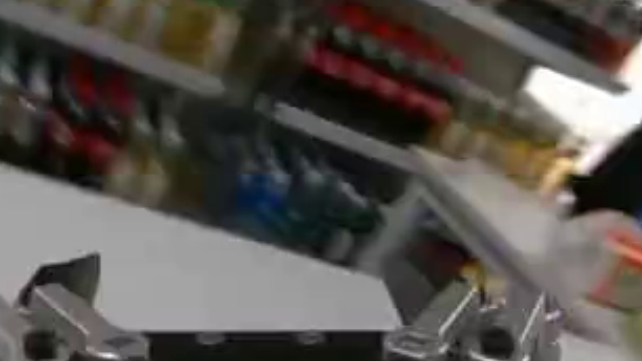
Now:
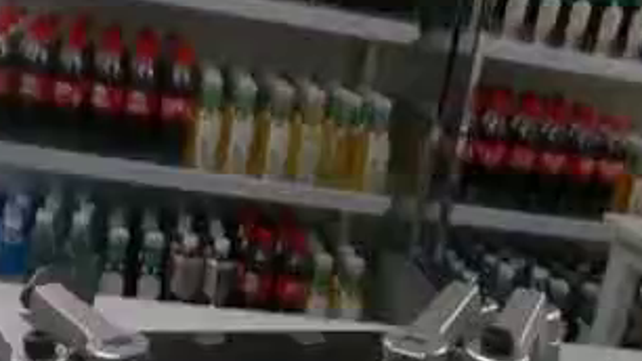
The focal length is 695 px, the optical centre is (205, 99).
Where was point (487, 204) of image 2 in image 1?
[313, 111]
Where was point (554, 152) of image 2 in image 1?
[391, 78]
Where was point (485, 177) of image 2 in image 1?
[320, 85]
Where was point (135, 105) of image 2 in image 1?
out of view
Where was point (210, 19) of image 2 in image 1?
out of view
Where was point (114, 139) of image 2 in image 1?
out of view
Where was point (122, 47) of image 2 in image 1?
out of view
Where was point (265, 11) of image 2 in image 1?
out of view
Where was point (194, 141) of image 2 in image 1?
out of view
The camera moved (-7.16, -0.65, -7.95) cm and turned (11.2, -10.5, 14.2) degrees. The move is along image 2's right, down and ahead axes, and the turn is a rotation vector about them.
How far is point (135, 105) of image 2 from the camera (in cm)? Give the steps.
Same point in image 1: out of view, so can't triangulate
Depth: about 135.5 cm
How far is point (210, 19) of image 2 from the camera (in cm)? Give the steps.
Same point in image 1: out of view, so can't triangulate
Depth: about 167.3 cm
